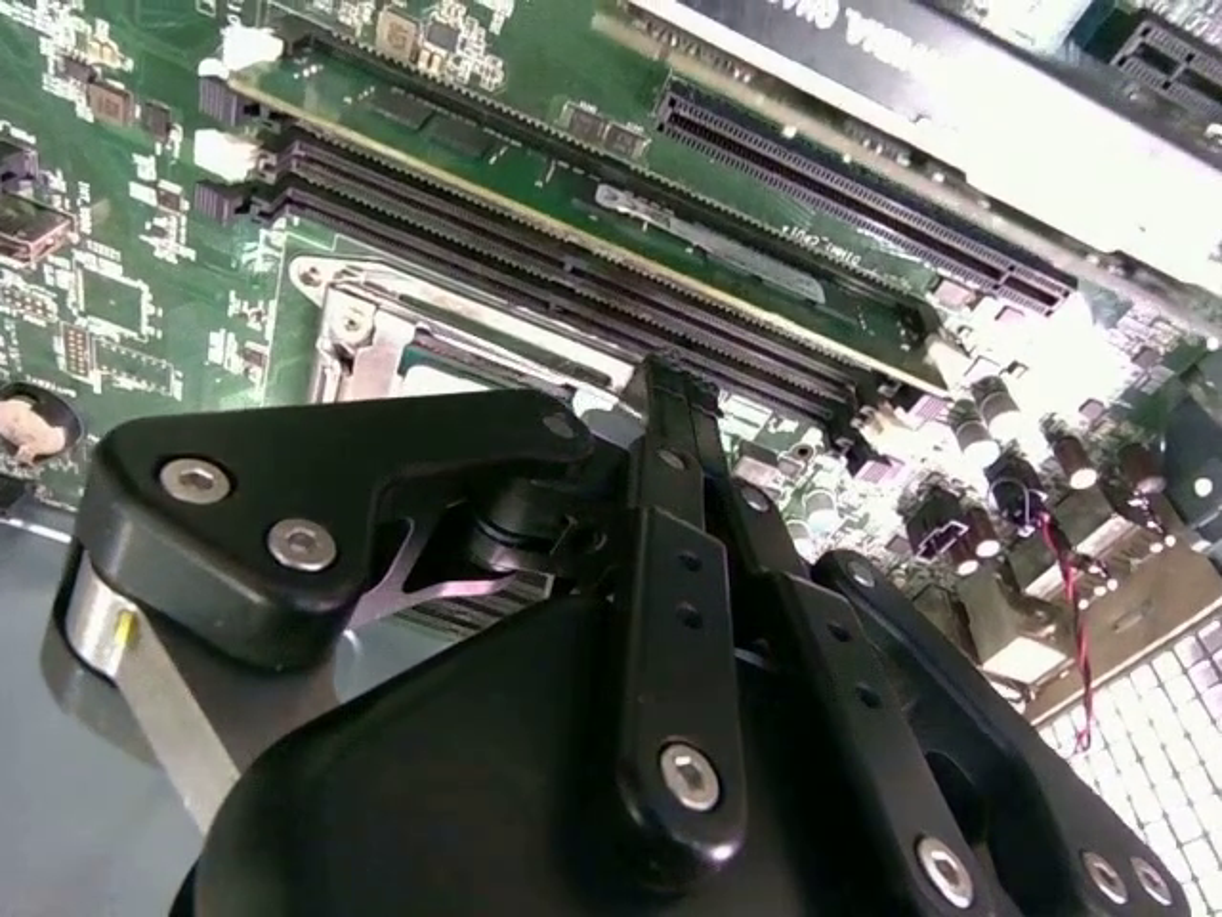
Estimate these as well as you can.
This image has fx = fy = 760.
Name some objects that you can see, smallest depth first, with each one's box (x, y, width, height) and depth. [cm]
black expansion slot: [200, 15, 722, 302]; 13.4 cm
black expansion slot: [657, 82, 420, 233]; 13.6 cm
black memory slot: [275, 132, 588, 263]; 15.2 cm
green computer motherboard: [0, 0, 1211, 581]; 15.8 cm
black expansion slot: [197, 128, 689, 298]; 16.1 cm
black memory slot: [250, 176, 603, 248]; 16.9 cm
cylindrical capacitor: [978, 378, 45, 65]; 17.1 cm
cylindrical capacitor: [951, 401, 50, 67]; 17.6 cm
cylindrical capacitor: [1117, 443, 50, 54]; 17.6 cm
cylindrical capacitor: [1052, 434, 46, 57]; 17.9 cm
red wire: [1041, 514, 53, 239]; 18.0 cm
cylindrical capacitor: [964, 506, 38, 54]; 19.2 cm
cylindrical capacitor: [802, 489, 40, 48]; 19.5 cm
cylindrical capacitor: [945, 537, 35, 40]; 19.6 cm
cylindrical capacitor: [787, 520, 28, 44]; 20.8 cm

